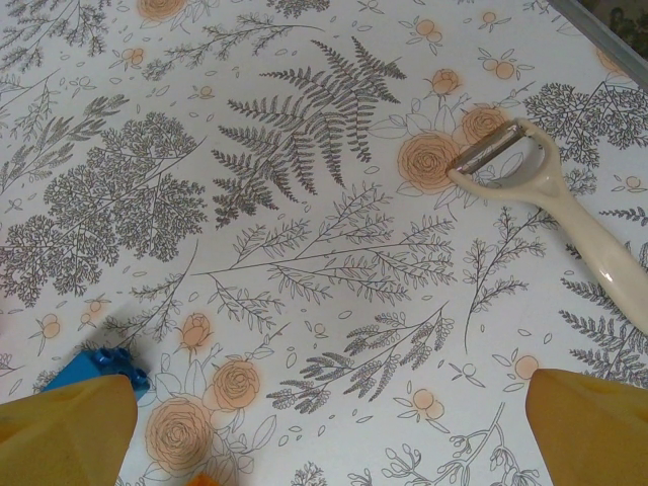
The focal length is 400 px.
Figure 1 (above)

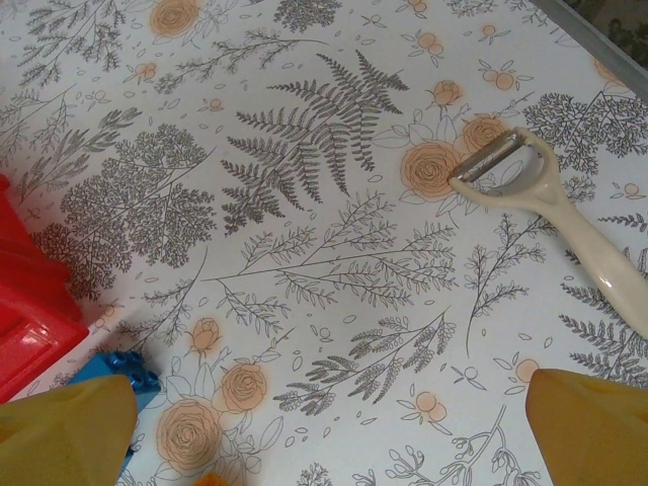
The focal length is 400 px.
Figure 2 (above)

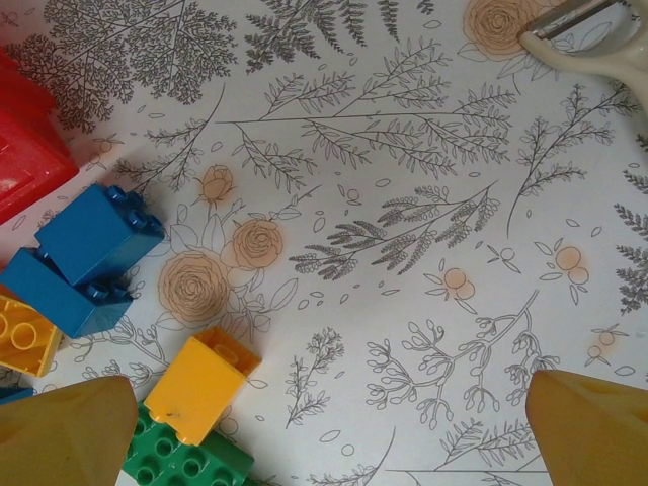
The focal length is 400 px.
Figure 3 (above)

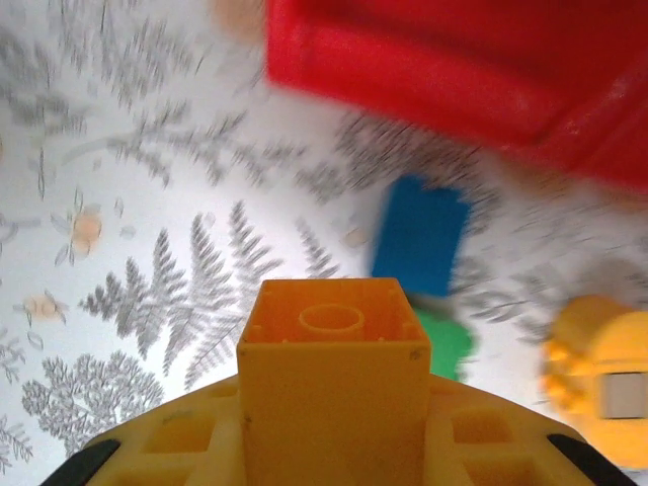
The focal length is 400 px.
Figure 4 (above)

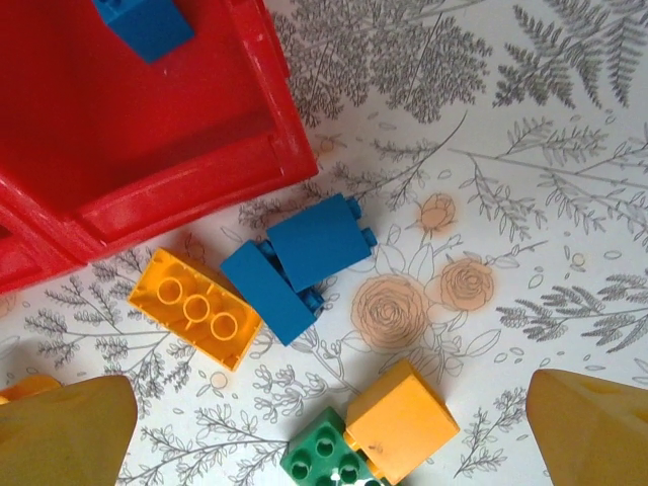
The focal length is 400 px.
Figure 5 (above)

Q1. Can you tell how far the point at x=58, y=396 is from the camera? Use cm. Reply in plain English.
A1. I'd say 8.0 cm.

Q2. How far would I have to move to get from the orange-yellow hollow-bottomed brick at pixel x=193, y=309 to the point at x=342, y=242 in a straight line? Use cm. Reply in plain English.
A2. About 8.1 cm.

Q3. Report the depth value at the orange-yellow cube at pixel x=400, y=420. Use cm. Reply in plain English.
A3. About 16.9 cm.

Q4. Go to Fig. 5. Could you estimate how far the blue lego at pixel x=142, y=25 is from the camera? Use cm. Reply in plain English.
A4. Approximately 19.1 cm.

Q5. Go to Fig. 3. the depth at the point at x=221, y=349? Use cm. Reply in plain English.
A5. 18.6 cm, roughly.

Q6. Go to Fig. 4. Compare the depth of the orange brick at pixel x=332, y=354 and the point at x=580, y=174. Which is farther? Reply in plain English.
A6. The farther one is the point at x=580, y=174.

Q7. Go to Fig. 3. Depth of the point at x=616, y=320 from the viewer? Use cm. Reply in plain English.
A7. Looks like 19.5 cm.

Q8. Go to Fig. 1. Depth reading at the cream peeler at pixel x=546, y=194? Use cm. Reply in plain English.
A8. It's roughly 21.1 cm from the lens.

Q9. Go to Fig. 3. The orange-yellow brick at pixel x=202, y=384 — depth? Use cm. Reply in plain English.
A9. Its depth is about 17.5 cm.

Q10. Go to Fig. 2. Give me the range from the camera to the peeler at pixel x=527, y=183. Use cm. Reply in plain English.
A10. 23.3 cm.

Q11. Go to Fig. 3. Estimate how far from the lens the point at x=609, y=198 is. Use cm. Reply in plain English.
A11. The point at x=609, y=198 sits about 19.9 cm away.

